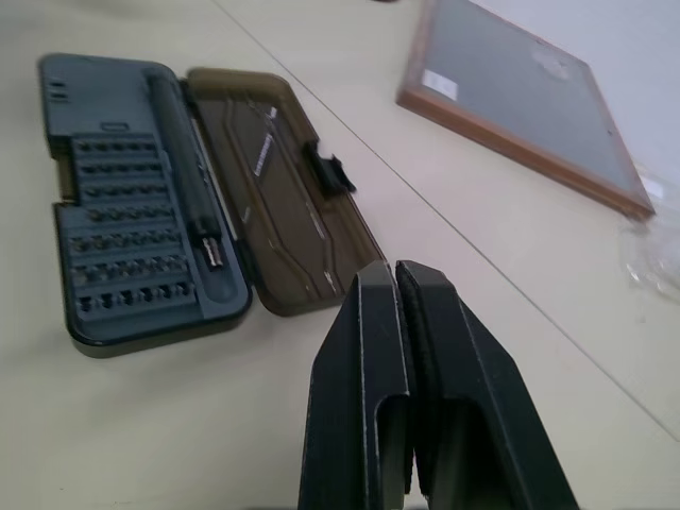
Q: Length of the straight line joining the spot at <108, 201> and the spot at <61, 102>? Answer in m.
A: about 0.077 metres
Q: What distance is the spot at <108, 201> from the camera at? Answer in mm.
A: about 213 millimetres
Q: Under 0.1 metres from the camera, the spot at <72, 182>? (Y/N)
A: N
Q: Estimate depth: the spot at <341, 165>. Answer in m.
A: about 0.306 metres
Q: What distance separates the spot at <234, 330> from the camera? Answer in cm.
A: about 21.0 centimetres
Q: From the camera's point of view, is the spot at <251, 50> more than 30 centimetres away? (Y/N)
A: Y
